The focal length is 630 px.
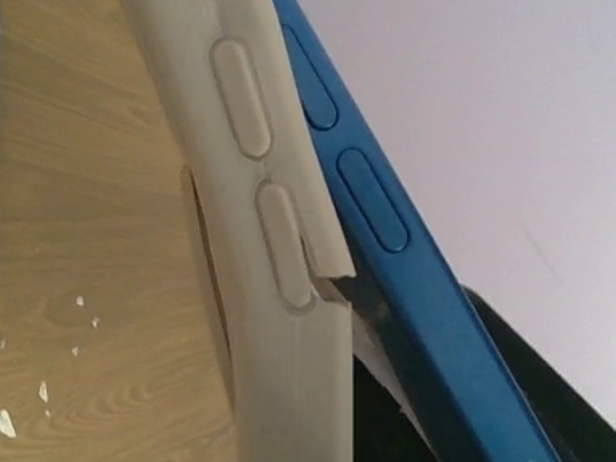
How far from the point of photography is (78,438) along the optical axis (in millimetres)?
389

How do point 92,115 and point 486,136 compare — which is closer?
point 92,115

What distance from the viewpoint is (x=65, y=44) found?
382mm

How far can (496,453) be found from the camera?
0.071m

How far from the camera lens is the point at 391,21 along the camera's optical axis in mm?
767

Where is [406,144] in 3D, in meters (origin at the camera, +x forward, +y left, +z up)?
(0.757, -0.115, 0.101)

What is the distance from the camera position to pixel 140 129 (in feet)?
1.529

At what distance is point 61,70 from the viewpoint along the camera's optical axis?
378 mm

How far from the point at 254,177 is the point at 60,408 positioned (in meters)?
0.362

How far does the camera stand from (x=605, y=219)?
699mm

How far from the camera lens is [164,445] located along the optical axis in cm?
50.3

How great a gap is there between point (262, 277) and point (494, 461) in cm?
3.5

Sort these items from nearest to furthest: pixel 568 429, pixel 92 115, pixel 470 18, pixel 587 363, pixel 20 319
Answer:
pixel 568 429 < pixel 20 319 < pixel 92 115 < pixel 587 363 < pixel 470 18

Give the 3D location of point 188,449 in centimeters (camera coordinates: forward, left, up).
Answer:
(54.6, 10.7, -19.5)

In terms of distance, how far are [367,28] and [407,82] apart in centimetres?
8.2

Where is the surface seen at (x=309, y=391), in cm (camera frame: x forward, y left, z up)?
(6.2, 0.0, -1.6)

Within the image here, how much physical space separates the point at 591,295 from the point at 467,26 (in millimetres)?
333

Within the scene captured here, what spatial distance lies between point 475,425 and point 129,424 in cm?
42.5

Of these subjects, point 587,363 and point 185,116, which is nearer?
point 185,116

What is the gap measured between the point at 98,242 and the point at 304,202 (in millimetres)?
378

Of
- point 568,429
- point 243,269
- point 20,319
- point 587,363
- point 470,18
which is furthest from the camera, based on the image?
point 470,18

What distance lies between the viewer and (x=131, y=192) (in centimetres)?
45.3
